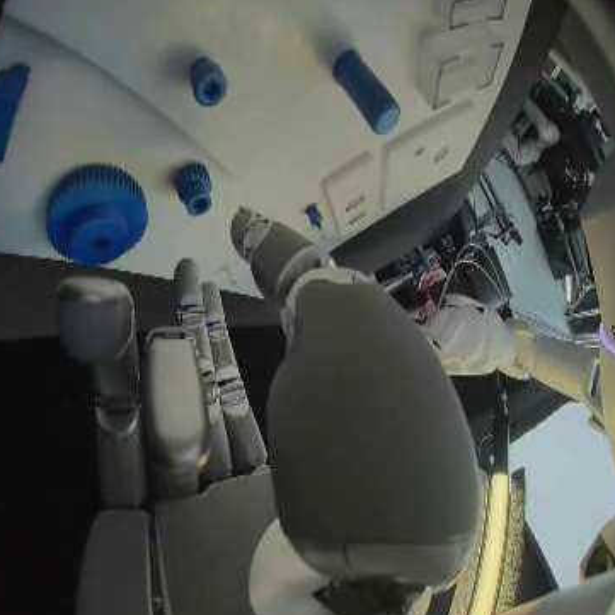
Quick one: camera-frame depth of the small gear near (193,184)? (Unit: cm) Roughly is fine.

12 centimetres

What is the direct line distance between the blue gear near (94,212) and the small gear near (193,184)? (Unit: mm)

56 millimetres

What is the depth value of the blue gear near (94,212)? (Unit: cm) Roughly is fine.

8 centimetres

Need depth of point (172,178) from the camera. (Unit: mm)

117 millimetres

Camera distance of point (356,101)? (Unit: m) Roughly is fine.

0.10 metres

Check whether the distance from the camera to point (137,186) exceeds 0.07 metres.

yes

